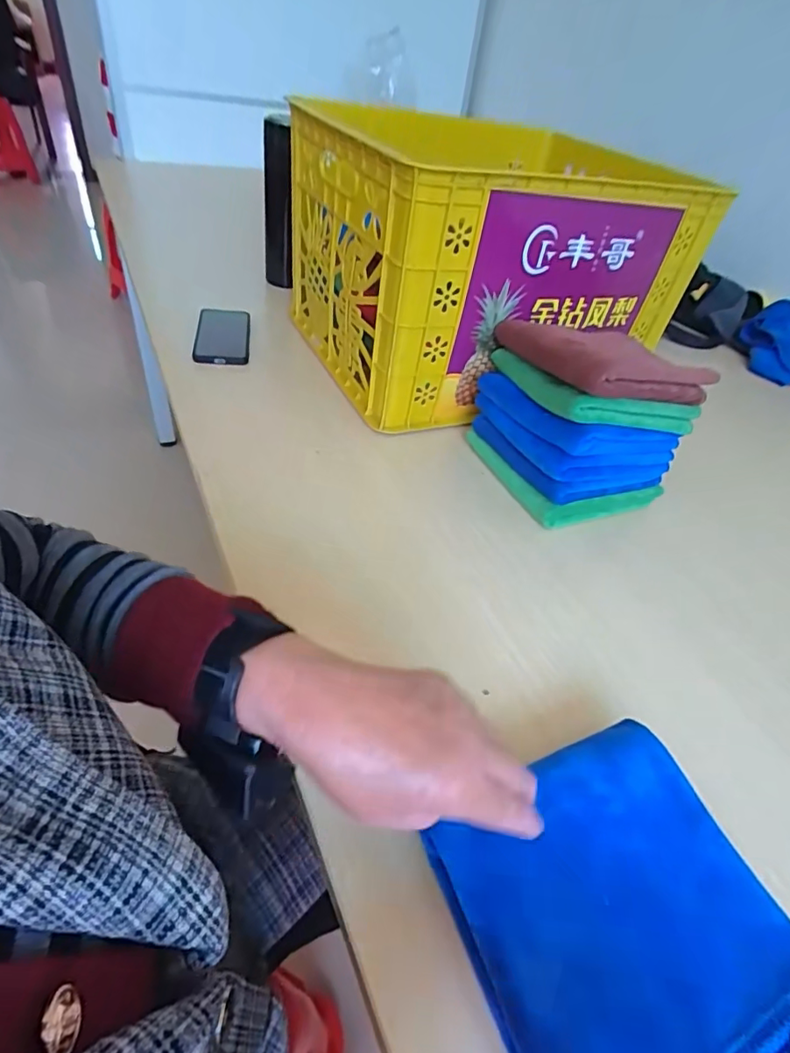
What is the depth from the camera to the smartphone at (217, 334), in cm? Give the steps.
Edges: (194, 337), (250, 337)
True size across the line of sight ~ 8.4 cm
Size in the image = 250 - 194 = 56 px
Focal length ~ 520 px
Depth = focal length * true size / size in the image = 520 * 8.4 / 56 = 78.0 cm
